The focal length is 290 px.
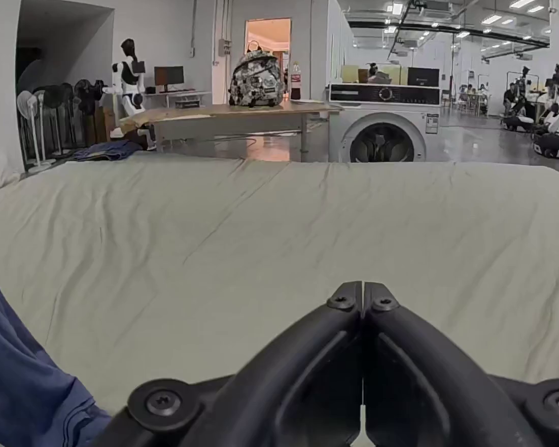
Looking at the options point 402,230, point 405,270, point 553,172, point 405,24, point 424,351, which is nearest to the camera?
point 424,351

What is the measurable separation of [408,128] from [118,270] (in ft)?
4.51

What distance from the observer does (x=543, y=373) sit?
0.637 feet

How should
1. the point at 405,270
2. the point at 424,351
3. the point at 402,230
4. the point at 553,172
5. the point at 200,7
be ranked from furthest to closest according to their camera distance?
the point at 200,7
the point at 553,172
the point at 402,230
the point at 405,270
the point at 424,351

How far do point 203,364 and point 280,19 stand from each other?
686.9cm

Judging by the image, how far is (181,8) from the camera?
5061 mm

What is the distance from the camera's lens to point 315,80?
18.982 feet

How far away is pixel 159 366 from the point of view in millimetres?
307

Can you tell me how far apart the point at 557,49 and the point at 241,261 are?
729.6cm

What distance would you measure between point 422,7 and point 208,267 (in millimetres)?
8261

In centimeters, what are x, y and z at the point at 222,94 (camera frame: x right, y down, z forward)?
(-142.6, -283.4, 614.0)

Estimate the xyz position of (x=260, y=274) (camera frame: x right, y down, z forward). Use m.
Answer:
(-0.030, 0.078, 0.451)

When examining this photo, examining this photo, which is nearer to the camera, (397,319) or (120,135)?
(397,319)

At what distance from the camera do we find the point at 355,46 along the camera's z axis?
662.4cm

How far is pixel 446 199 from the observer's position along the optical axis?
1.983 feet

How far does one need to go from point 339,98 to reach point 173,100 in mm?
5008

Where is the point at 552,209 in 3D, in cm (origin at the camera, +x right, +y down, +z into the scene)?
(62.3, 0.5, 46.4)

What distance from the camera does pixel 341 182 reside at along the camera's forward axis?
76.5 centimetres

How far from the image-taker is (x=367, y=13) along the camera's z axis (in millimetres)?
6107

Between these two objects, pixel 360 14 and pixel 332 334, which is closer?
pixel 332 334

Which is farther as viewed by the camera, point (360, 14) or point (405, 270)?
point (360, 14)

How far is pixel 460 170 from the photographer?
77.4 centimetres

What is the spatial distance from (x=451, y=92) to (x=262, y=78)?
6890 mm
